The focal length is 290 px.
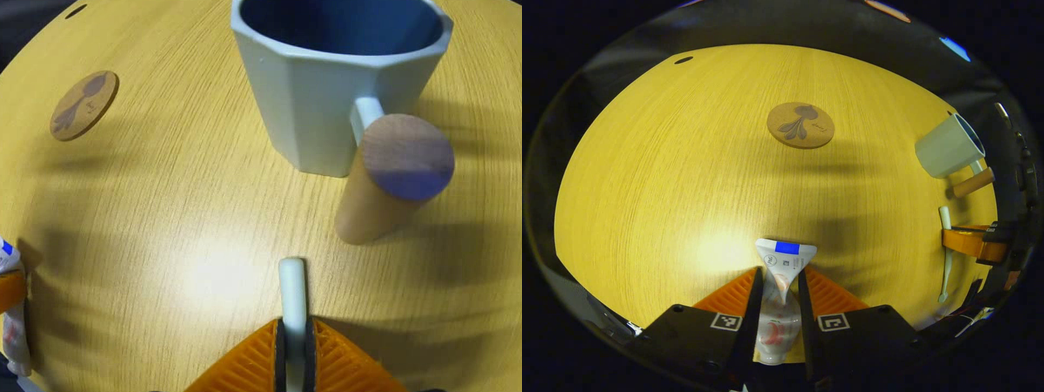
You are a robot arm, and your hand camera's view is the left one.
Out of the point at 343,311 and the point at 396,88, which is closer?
the point at 396,88

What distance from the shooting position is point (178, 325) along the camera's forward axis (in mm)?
150

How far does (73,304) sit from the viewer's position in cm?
16.4

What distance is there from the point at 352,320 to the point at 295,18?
0.595ft

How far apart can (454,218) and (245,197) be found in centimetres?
12.9

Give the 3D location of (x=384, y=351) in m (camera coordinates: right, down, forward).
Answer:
(0.068, 0.100, 0.125)

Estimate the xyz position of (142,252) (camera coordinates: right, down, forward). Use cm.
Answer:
(-7.8, 4.0, 16.7)

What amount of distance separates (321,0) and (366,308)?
18.4 centimetres

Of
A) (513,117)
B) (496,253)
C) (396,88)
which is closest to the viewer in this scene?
(396,88)

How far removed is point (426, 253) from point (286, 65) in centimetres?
13.6

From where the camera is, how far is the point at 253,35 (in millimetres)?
69

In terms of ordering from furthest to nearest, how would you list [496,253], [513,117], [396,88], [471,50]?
1. [471,50]
2. [513,117]
3. [496,253]
4. [396,88]

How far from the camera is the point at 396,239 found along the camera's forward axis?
14.3 centimetres

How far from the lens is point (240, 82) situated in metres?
0.193

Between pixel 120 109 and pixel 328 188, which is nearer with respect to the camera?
pixel 328 188

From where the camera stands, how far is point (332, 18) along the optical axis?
112 mm

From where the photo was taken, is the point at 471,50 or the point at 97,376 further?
the point at 471,50

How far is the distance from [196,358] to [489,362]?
19.4cm

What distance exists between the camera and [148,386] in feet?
0.456

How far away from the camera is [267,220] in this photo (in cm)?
16.0

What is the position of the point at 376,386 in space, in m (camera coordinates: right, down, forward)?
(0.038, 0.076, 0.071)

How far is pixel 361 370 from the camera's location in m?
0.083

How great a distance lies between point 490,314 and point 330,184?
14.3 cm
